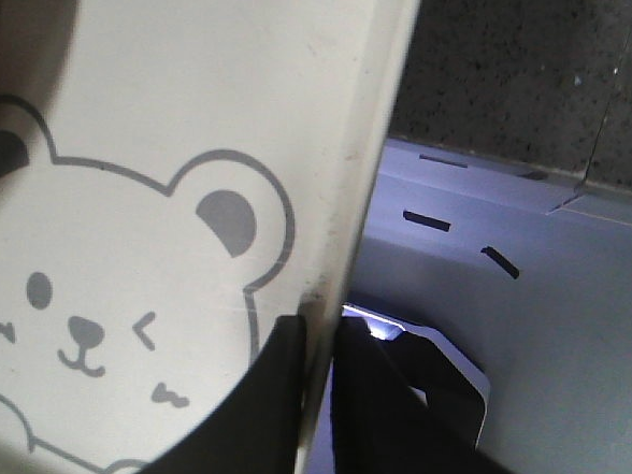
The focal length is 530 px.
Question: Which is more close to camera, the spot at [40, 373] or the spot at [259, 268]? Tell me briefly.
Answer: The spot at [259, 268] is nearer the lens.

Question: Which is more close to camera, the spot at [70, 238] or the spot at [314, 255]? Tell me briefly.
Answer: The spot at [314, 255] is nearer the lens.

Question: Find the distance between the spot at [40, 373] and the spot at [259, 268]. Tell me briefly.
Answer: 7.7 centimeters

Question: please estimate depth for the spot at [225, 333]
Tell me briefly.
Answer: Depth: 13.4 centimeters.

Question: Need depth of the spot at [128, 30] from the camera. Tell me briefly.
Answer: About 13.4 centimeters from the camera.

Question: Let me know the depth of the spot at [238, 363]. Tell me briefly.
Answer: Roughly 13.4 centimeters.

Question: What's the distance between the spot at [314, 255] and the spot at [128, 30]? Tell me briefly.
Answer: The distance is about 7.4 centimeters.

